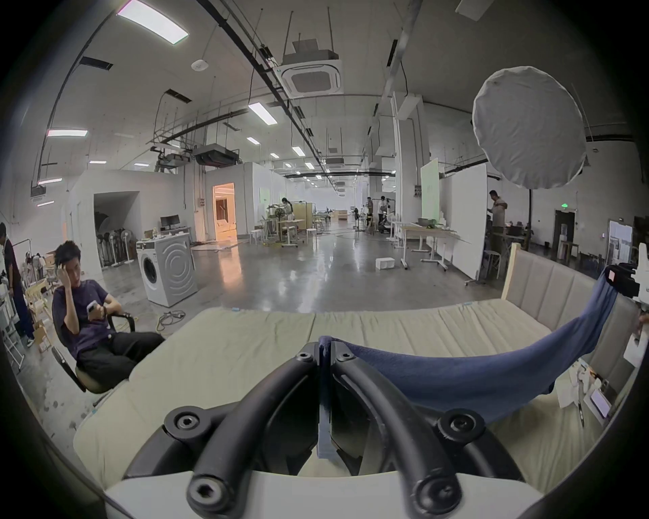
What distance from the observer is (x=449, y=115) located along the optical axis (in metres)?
4.649

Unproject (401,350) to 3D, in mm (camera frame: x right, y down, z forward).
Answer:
(306, 360, 676)

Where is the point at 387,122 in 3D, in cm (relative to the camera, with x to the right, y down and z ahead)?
(222.6, -487.1, 542.6)

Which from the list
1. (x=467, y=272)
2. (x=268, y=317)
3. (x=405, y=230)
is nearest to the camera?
(x=268, y=317)

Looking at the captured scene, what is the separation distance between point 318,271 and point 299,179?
5.241 meters

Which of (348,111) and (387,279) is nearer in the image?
(387,279)

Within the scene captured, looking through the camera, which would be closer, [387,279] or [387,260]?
[387,279]

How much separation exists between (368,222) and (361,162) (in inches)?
104.85

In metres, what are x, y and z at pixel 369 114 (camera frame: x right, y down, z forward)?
(1.583, -5.199, 5.450)

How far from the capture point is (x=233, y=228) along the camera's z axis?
701.4cm

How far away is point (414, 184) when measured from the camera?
5206 millimetres

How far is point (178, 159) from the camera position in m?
4.998

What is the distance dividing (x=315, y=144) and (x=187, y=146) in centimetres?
522.4

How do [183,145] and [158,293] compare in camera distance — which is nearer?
[158,293]

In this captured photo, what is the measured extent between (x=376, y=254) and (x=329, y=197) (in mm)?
3958

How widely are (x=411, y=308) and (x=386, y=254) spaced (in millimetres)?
2428

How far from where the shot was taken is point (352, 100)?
4.882 metres

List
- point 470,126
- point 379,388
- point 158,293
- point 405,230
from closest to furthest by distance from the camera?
point 379,388 < point 158,293 < point 405,230 < point 470,126

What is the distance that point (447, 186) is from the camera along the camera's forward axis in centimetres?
322.1

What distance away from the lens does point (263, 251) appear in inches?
193.70

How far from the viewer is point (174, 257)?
190.0 centimetres

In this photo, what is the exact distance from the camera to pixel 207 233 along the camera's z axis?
667.3cm

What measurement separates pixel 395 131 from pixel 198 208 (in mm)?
7528
